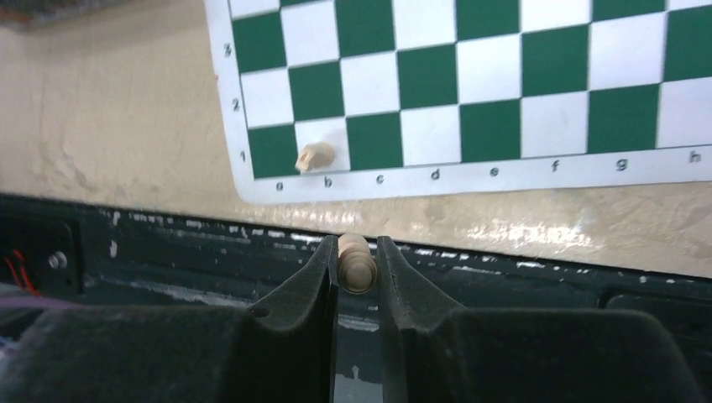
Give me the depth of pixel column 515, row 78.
0.218 metres.
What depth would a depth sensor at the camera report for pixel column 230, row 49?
0.252 metres.
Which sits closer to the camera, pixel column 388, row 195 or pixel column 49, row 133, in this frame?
Pixel column 388, row 195.
